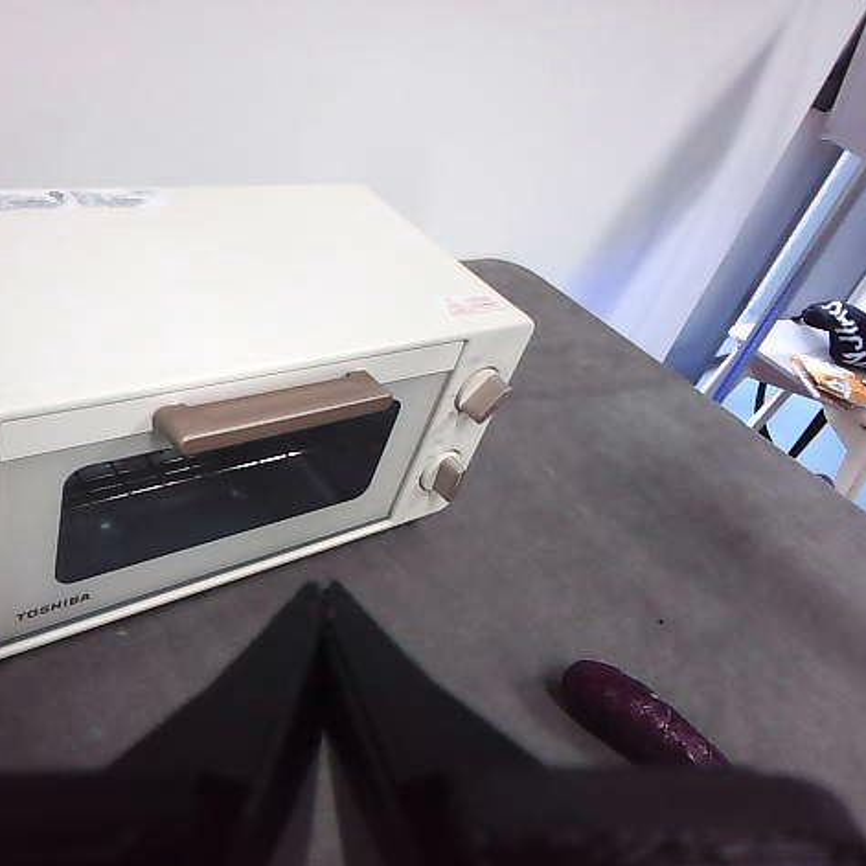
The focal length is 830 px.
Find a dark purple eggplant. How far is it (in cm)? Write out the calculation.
Position in the image: (615, 706)
Edges: (621, 752), (660, 699)
Size in the image = √((660 - 621)² + (752 - 699)²) = 66 px
Actual size ≈ 4.3 cm
Depth = focal length × actual size / size in the image = 830 × 4.3 / 66 = 54.1 cm
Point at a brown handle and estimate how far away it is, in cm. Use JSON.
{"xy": [219, 423], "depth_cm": 40.6}
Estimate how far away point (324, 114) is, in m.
0.839
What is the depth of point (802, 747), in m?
0.600
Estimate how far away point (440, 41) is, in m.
0.864
